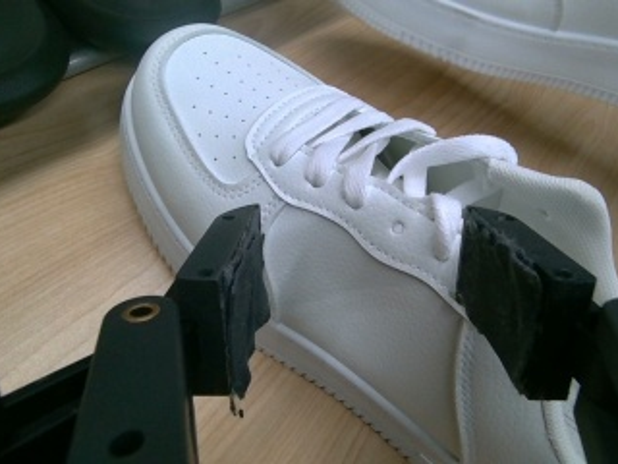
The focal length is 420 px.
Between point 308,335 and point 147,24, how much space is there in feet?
0.55

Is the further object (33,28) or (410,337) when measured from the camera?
(33,28)

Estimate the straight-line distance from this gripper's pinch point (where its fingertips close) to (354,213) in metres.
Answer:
0.02

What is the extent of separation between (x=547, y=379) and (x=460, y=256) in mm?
33

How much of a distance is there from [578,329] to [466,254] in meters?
0.03

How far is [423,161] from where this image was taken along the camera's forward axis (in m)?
0.14

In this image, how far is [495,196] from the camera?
14.2cm

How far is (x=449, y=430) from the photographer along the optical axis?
0.14 m

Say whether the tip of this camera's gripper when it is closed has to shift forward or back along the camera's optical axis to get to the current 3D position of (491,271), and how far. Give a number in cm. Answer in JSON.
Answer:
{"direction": "back", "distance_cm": 2.5}

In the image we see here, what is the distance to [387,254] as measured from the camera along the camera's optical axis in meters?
0.13

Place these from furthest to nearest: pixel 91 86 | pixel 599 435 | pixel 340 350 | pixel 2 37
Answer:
pixel 91 86, pixel 2 37, pixel 340 350, pixel 599 435

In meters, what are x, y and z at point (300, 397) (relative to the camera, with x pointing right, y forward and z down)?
(-0.004, 0.177, 0.070)

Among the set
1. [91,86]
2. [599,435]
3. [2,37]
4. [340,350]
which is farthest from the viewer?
[91,86]

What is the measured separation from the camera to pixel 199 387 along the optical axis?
0.08 meters

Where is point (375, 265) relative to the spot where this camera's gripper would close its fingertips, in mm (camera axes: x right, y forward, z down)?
(8, 20, 9)

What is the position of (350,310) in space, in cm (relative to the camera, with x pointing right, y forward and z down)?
(1.4, 14.2, 2.6)

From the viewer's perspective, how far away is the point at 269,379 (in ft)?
0.58

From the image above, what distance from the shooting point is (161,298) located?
72mm

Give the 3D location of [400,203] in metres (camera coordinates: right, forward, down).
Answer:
(0.029, 0.130, -0.009)

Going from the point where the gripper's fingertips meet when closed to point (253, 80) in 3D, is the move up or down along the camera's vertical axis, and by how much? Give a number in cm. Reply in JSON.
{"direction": "up", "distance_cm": 6.5}

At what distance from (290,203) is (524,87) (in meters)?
0.30

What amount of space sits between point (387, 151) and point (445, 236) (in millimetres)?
55

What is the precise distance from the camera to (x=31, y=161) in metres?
0.19

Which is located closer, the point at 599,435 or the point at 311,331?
the point at 599,435

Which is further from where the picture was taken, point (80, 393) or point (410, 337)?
point (410, 337)

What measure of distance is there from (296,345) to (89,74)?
183 mm

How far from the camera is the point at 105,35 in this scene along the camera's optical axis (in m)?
0.20
